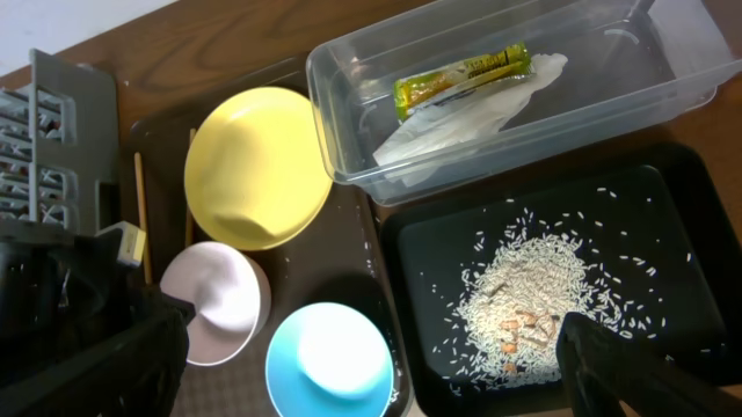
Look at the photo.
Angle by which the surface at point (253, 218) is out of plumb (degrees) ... 88
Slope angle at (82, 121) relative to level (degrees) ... 87
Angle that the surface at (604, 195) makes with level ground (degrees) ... 1
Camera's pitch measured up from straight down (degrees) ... 17
